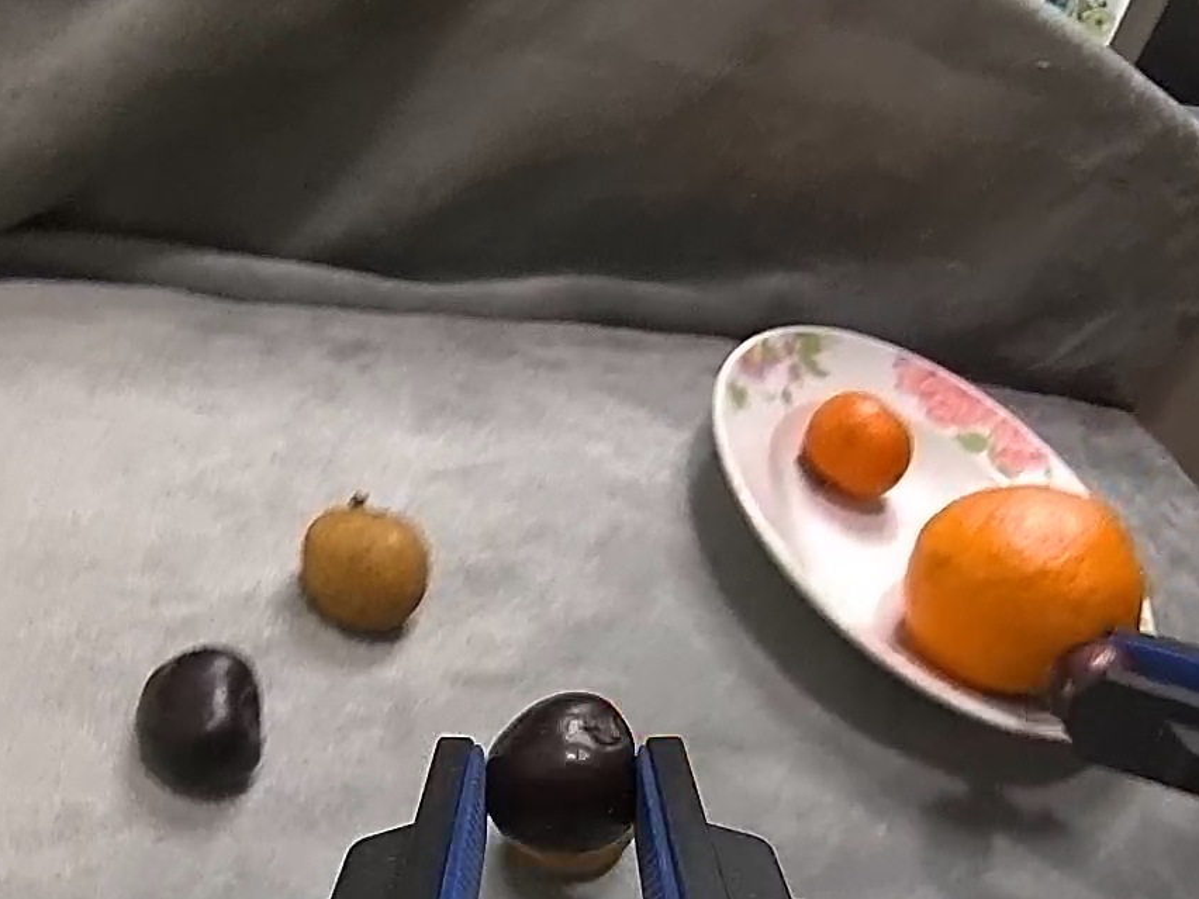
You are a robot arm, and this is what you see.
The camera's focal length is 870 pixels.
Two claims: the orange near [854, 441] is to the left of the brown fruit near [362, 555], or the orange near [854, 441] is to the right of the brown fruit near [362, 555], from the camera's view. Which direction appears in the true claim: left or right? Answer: right
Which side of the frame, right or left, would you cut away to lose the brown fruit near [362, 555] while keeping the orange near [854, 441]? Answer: left
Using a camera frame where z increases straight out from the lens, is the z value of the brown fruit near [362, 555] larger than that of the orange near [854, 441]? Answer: no
